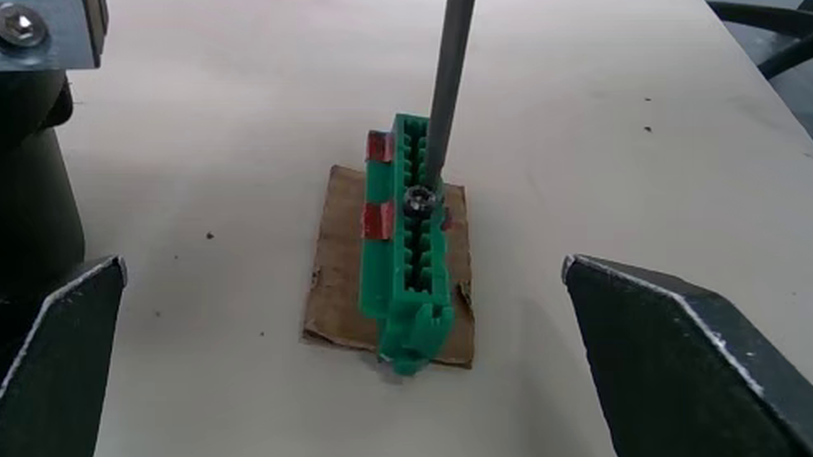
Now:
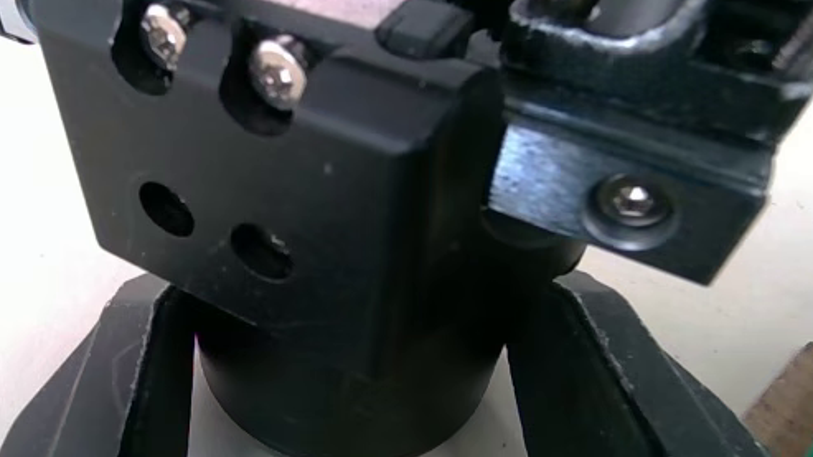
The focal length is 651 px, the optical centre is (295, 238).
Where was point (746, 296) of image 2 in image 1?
[304, 148]
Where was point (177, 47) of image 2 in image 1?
out of view
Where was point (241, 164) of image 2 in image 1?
out of view
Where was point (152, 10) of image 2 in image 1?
out of view
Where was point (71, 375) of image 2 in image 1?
on the gripper
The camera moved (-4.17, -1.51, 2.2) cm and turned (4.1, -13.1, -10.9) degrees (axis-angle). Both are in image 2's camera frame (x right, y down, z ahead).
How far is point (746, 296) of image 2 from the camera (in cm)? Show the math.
Same point in image 1: (304, 148)
Lens distortion: too large to triangulate
Depth ≈ 10.8 cm
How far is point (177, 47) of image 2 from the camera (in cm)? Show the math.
Same point in image 1: out of view, so can't triangulate
Depth ≈ 5.4 cm
